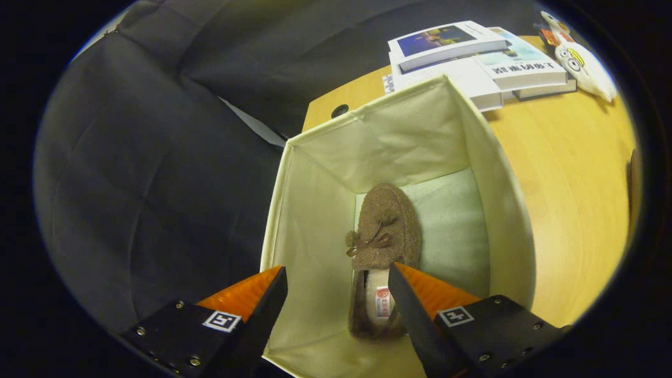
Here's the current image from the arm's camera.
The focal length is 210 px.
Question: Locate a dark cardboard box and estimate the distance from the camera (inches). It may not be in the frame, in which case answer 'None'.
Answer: None

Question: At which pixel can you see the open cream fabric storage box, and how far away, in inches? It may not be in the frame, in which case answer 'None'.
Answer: (496, 160), 4.2 inches

